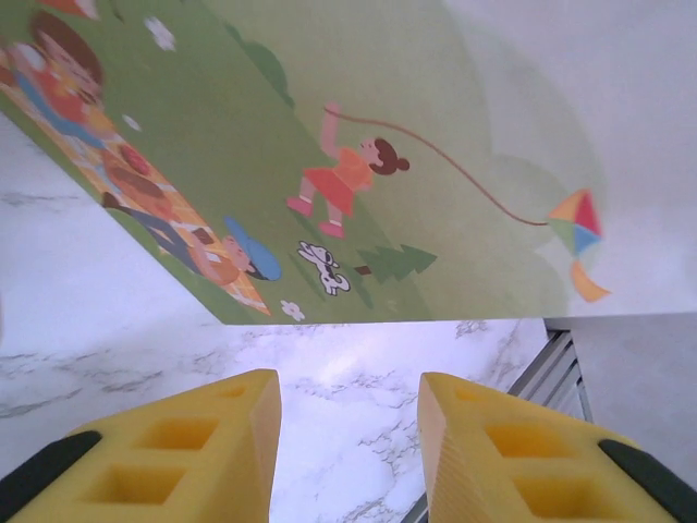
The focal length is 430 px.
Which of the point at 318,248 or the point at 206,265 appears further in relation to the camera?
the point at 206,265

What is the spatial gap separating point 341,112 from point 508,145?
0.042 meters

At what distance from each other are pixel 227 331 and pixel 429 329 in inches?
7.97

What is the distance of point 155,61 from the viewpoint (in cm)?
12.7

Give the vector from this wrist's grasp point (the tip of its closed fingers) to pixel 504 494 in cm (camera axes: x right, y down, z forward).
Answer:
(1.9, 0.0, -4.2)

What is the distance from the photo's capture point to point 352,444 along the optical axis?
1.065 feet

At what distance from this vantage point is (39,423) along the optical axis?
200 millimetres

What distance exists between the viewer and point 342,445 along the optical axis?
1.043 ft

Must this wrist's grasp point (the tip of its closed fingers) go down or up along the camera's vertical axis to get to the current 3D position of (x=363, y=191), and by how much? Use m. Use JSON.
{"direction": "up", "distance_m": 0.049}

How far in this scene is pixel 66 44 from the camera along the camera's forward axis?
0.465 feet

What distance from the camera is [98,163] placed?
196 millimetres

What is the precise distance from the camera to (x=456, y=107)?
3.60 inches

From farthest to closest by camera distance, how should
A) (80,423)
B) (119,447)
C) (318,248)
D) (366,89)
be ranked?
(80,423)
(318,248)
(366,89)
(119,447)

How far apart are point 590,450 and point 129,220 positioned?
22.7 centimetres

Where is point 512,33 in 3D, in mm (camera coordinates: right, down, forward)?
(30, -41, 77)

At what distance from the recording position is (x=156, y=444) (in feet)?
0.223

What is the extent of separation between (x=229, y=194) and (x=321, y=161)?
5.2 centimetres

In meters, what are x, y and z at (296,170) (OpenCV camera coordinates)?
(-0.016, -0.028, 0.132)

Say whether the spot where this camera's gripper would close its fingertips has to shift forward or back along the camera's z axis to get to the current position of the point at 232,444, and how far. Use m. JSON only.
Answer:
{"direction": "back", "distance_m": 0.032}

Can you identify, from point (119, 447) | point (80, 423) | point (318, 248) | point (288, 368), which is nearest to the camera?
point (119, 447)

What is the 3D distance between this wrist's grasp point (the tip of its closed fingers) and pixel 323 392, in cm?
22.7

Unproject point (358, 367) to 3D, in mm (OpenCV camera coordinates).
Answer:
(9, 85, 336)

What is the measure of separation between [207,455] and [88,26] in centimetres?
13.5

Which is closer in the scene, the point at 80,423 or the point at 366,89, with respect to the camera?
the point at 366,89

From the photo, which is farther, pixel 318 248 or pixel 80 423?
pixel 80 423

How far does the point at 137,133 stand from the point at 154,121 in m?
0.016

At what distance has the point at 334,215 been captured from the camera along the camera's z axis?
0.450 ft
